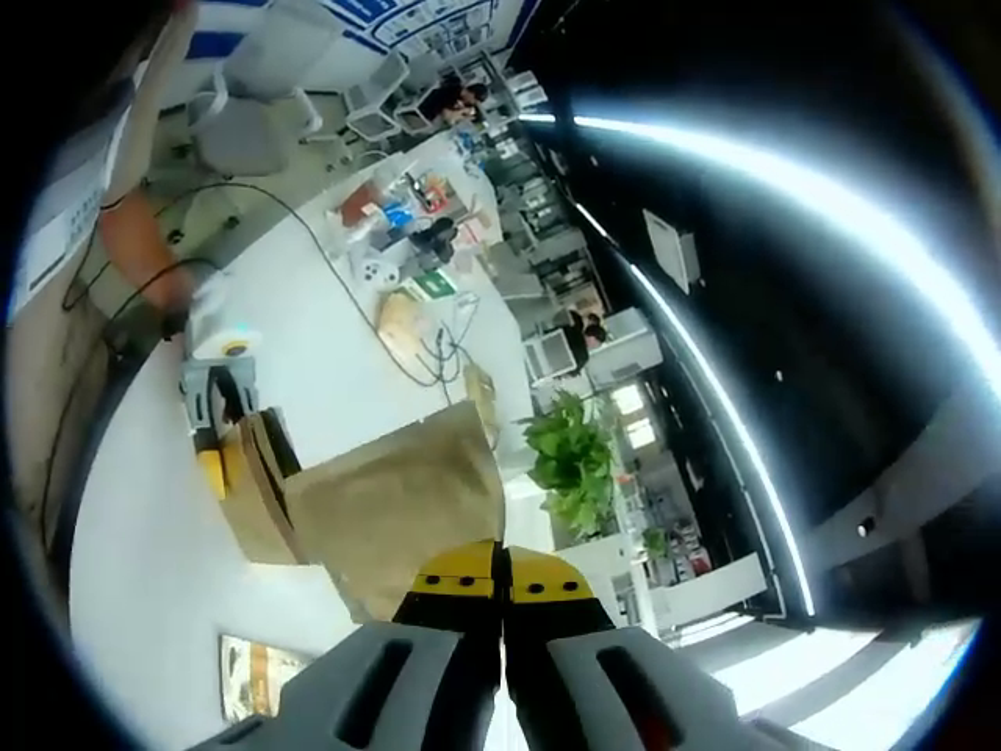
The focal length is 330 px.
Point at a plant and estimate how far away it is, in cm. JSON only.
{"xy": [568, 441], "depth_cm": 79.9}
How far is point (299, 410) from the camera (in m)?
0.394
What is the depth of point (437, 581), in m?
0.081
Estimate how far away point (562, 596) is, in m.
0.075
